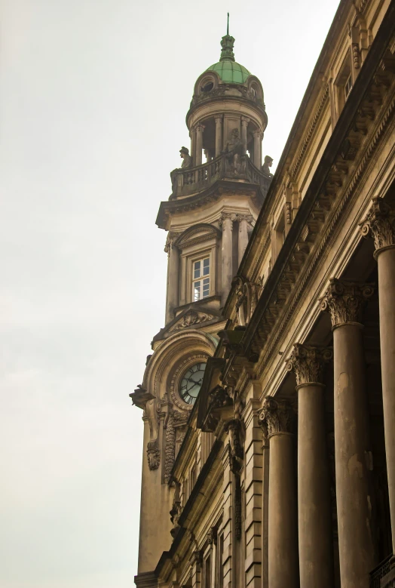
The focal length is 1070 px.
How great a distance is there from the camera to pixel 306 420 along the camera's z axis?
27.5 meters

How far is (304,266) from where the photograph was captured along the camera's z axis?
28.7 meters

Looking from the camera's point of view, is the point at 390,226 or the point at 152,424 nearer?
the point at 390,226

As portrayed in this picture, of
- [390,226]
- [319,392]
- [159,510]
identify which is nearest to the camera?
[390,226]

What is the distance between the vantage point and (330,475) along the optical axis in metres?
31.1

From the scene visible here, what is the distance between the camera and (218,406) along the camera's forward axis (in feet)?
122

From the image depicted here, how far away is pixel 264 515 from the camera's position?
102 feet

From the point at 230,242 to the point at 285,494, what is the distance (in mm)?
32961

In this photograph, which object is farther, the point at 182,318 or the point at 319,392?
the point at 182,318

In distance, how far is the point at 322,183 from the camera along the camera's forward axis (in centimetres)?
2598

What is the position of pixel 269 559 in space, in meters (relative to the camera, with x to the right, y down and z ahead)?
(1.97, 7.26, 29.33)

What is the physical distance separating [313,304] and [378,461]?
6704 millimetres

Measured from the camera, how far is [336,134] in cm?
2462

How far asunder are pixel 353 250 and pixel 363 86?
3975mm

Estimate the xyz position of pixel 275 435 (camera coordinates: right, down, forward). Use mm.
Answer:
(2277, 4114, 31266)

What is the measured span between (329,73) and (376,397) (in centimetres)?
964

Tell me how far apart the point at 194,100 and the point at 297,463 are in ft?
144

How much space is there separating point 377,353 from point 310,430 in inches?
143

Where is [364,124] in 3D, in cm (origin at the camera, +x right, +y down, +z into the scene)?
(370, -376, 2375)

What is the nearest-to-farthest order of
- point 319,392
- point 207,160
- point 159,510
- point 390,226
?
point 390,226, point 319,392, point 159,510, point 207,160

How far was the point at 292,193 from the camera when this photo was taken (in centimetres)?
3253

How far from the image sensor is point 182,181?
66.9m
